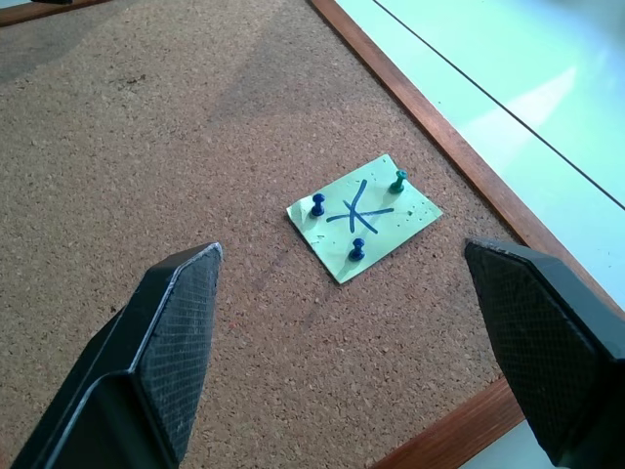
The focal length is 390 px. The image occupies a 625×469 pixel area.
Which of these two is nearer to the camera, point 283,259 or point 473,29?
point 283,259

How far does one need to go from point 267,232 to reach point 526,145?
0.637 feet

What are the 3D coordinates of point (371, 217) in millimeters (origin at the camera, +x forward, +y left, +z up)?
(219, -36, 10)

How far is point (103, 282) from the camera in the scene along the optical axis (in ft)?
0.635

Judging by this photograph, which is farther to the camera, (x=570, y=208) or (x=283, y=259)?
(x=570, y=208)

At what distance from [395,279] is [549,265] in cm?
12.9

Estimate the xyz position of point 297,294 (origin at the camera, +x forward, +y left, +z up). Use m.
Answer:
(0.196, 0.005, -0.031)

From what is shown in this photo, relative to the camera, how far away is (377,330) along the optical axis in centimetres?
18.9

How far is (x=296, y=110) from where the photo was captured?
10.09 inches

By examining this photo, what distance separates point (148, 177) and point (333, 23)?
0.189 m

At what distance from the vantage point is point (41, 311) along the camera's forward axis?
0.184 metres

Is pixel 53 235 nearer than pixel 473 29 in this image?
Yes

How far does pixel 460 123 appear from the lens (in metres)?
0.275

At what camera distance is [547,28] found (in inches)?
13.01

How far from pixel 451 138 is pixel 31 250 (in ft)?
0.828

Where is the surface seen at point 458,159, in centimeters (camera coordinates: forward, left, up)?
(23.9, -9.4, 4.7)

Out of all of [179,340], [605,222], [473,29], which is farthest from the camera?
[473,29]

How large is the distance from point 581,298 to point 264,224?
0.165 m

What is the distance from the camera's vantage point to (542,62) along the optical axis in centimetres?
31.0

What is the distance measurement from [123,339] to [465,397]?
164 mm

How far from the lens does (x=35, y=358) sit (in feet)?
0.565

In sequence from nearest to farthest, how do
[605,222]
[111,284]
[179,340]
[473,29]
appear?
[179,340] → [111,284] → [605,222] → [473,29]

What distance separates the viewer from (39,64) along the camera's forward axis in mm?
262
